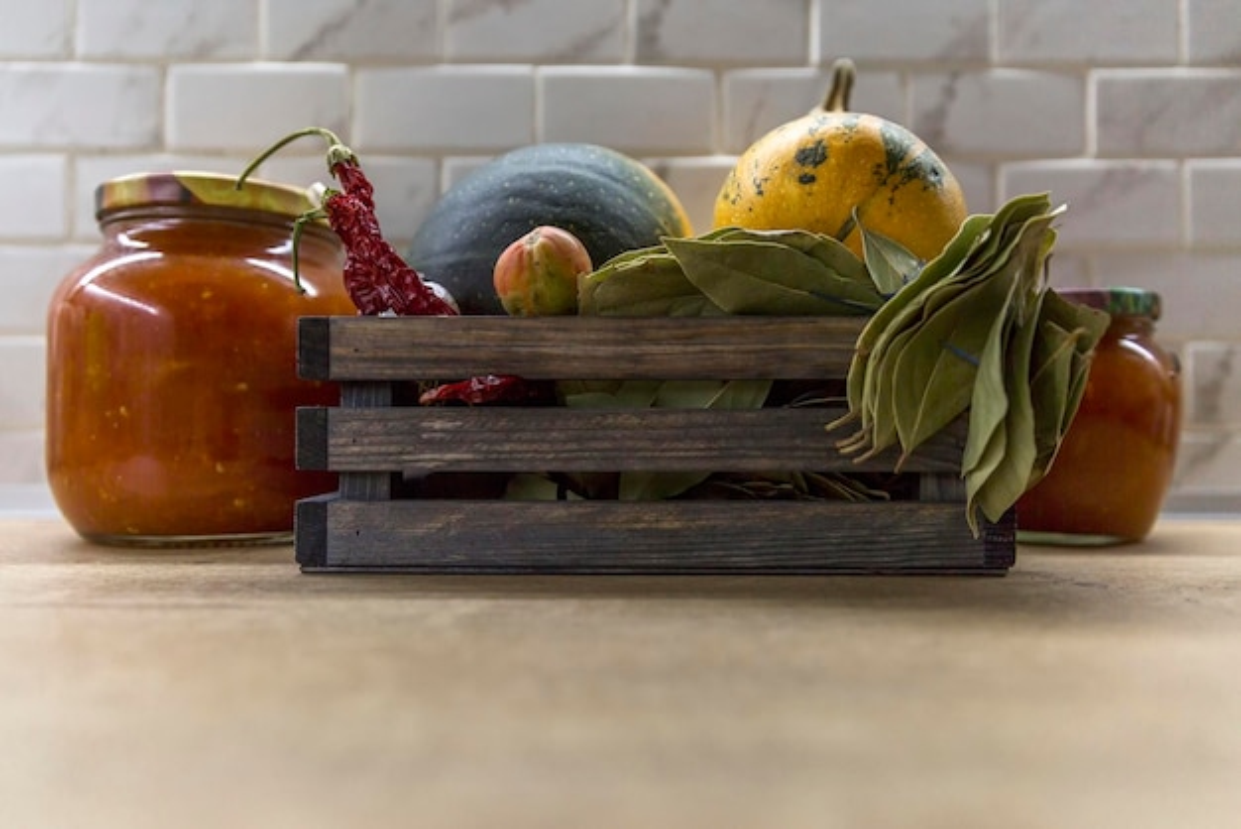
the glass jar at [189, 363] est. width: 11.0 cm.
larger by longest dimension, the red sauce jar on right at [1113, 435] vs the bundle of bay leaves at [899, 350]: The bundle of bay leaves.
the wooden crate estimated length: 24.1 cm.
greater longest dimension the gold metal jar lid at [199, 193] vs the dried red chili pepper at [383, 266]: The dried red chili pepper.
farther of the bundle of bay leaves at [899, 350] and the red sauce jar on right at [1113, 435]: The red sauce jar on right.
